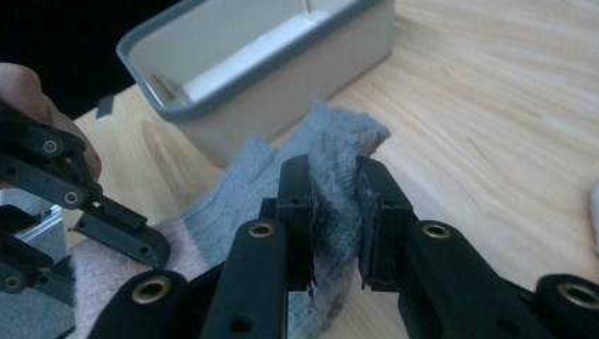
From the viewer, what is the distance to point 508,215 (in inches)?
8.69

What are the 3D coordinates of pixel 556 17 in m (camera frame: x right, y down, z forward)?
(0.272, -0.160, 0.326)

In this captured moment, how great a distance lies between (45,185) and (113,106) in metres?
0.360

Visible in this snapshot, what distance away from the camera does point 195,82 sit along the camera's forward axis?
41.4cm

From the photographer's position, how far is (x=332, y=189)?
95 mm

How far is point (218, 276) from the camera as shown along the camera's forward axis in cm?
6.7

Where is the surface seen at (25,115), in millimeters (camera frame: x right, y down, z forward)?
(-116, -23, 130)

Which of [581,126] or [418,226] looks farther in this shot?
[581,126]

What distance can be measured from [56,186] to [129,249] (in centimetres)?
4.0

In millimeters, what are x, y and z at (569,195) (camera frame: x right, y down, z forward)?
(192, 18, 219)

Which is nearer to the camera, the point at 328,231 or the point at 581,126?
the point at 328,231

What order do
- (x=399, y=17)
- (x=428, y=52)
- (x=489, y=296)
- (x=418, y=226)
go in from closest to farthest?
(x=489, y=296) < (x=418, y=226) < (x=428, y=52) < (x=399, y=17)

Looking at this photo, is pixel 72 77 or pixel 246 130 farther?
pixel 72 77

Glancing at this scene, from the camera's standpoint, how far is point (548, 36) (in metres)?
0.313

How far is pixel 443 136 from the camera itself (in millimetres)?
273

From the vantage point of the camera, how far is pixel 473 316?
48 millimetres

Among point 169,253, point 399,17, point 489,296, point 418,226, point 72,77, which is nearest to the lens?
point 489,296

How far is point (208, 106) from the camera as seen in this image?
242mm

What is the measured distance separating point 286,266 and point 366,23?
0.937 ft

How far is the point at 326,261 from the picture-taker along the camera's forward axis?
9.0cm

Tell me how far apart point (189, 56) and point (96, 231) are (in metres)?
0.333

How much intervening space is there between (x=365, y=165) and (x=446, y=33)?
1.093 feet

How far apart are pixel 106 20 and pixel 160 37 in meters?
0.861
